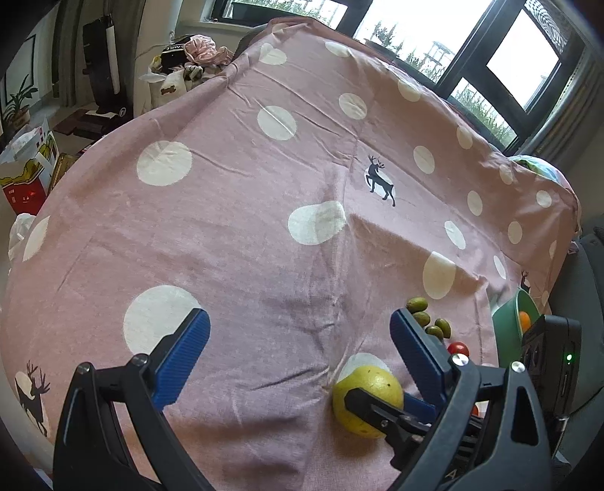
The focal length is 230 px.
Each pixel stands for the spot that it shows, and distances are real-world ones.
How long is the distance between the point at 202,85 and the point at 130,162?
0.151 meters

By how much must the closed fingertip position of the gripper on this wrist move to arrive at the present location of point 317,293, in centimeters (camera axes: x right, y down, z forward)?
(1.2, 0.4, 6.0)

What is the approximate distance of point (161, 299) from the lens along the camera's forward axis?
0.519 ft

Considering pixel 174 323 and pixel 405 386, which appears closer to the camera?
pixel 174 323

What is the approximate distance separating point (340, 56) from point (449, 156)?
1.168 ft

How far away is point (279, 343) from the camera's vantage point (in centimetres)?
16.3

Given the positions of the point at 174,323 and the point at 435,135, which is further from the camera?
the point at 435,135

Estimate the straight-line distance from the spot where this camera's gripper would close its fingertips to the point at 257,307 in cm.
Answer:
6.9

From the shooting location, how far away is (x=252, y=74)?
312 mm

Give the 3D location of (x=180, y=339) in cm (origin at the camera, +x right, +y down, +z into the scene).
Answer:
(-5.0, 3.8, 8.0)

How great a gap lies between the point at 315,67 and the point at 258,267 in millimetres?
431

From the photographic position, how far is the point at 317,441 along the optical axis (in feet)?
0.375

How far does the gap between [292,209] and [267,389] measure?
0.638 ft

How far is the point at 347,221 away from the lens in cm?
24.3

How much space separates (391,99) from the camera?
1.393 feet

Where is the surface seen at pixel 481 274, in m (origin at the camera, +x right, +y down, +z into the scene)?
(0.356, 0.054, 0.357)

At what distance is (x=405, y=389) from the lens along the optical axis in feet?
0.608

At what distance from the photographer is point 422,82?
2.831 ft

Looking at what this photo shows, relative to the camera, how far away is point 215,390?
0.125m

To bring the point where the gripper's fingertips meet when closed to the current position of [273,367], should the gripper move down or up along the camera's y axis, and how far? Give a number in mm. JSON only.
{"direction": "down", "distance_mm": 50}

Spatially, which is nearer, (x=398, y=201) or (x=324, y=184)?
(x=324, y=184)

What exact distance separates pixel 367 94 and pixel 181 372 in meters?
0.548

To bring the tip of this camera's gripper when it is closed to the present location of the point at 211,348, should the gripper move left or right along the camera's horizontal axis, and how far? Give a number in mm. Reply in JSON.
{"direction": "left", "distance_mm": 68}

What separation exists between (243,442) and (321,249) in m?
0.181

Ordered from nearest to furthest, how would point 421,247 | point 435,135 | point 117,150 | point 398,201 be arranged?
1. point 117,150
2. point 421,247
3. point 398,201
4. point 435,135

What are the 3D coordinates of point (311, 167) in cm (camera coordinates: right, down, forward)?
(1.3, -11.7, 32.6)

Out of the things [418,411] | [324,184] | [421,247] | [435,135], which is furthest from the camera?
[435,135]
